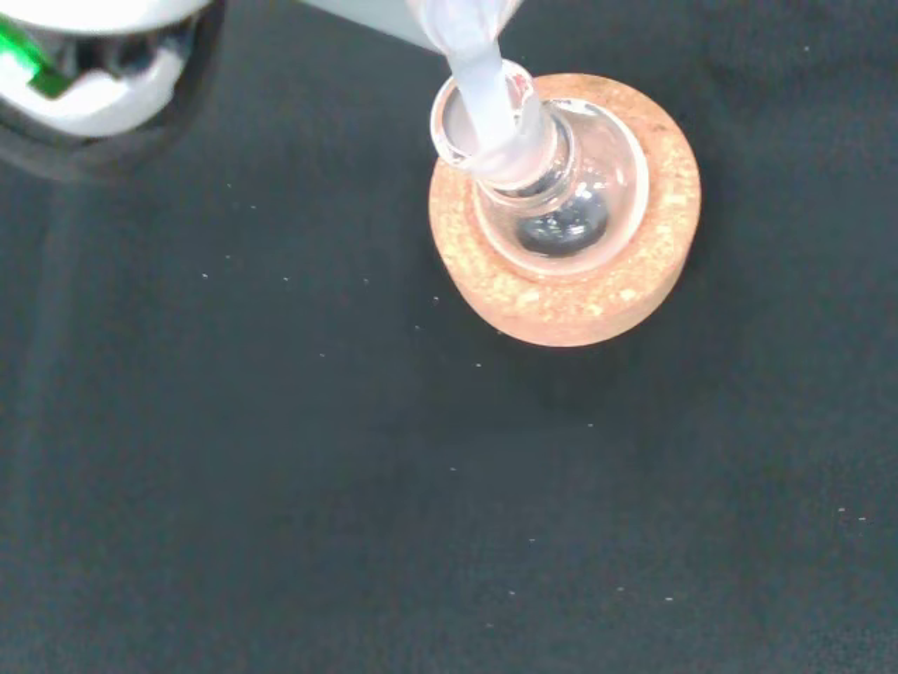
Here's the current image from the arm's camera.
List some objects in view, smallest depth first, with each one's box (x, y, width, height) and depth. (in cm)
1. clear glass flask: [431, 60, 217, 217], 22.5 cm
2. round cork ring: [429, 74, 273, 273], 23.8 cm

